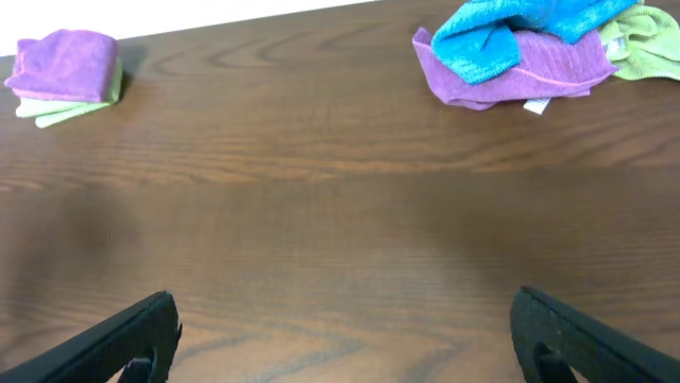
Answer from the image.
The axial distance from the jaws to the cloth at (560,69) is 12.6 in.
With respect to the gripper tips, the lateral displacement of the cloth at (560,69) is 9.4 in to the right.
To aim directly at the cloth at (560,69), the end effector must shift, in its own camera frame, up.
